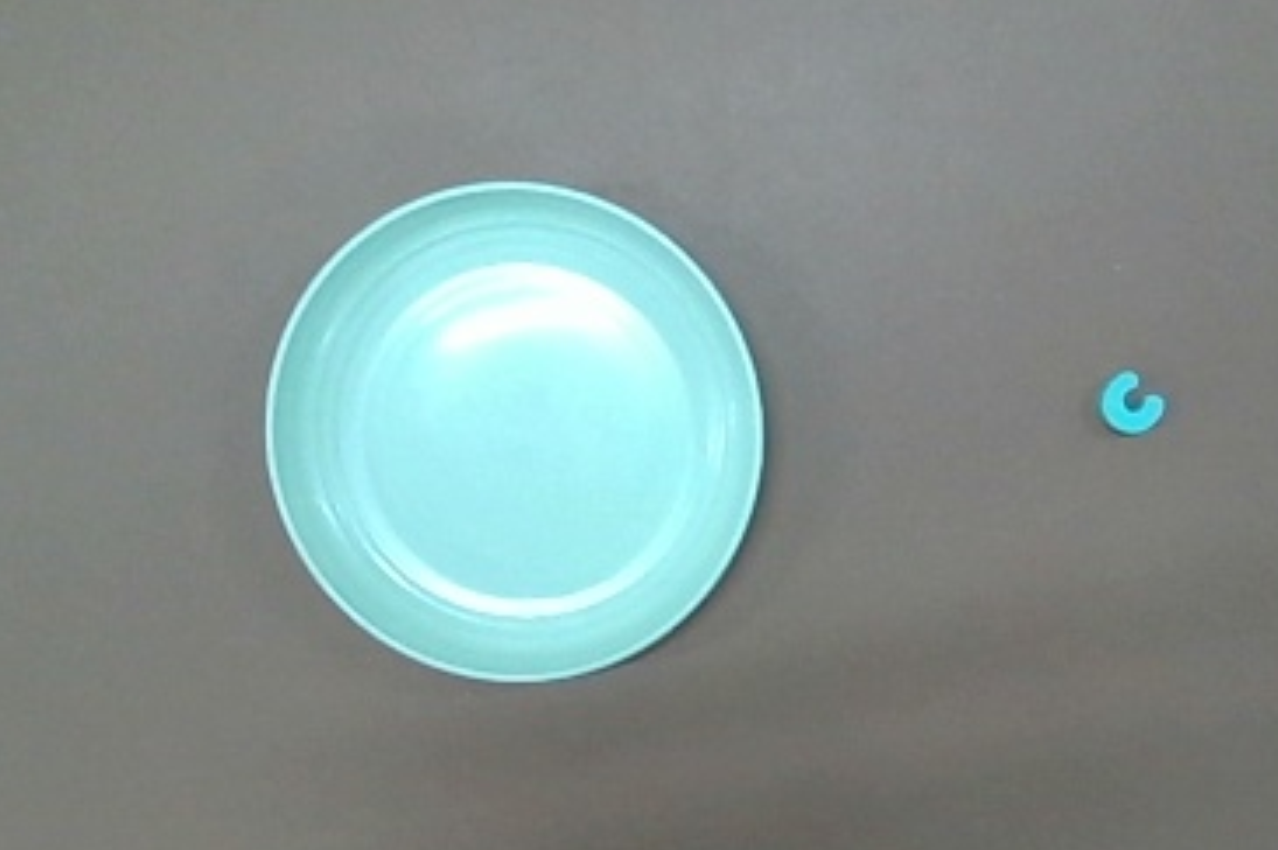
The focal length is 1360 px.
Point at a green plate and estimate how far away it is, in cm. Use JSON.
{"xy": [516, 428], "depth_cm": 55.4}
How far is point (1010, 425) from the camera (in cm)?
55.6
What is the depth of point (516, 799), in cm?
57.8
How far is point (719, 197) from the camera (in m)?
0.547
